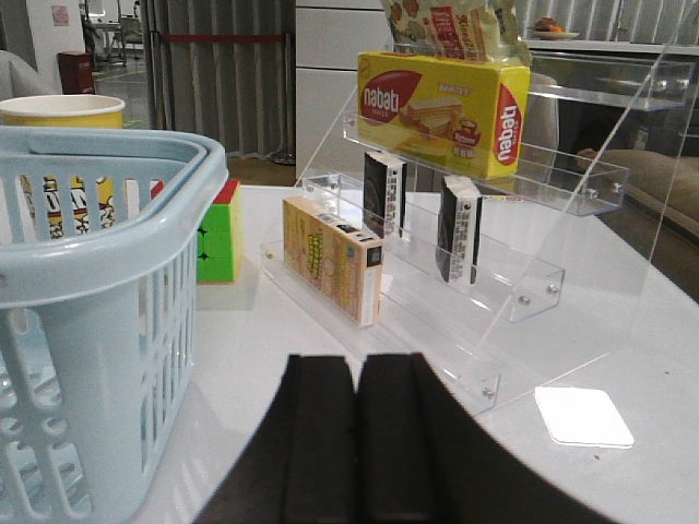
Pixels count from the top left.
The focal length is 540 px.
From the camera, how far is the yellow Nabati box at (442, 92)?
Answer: About 47.4 centimetres.
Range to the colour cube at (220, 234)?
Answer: Depth: 55.3 centimetres.
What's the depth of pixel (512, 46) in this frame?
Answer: Roughly 48.3 centimetres.
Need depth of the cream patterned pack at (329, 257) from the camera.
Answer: Maybe 51.7 centimetres.
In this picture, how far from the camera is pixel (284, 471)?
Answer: Roughly 7.8 centimetres.
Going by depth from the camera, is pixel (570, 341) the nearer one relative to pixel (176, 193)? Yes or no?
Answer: No
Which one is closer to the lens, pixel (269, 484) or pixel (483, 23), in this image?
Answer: The closer one is pixel (269, 484).
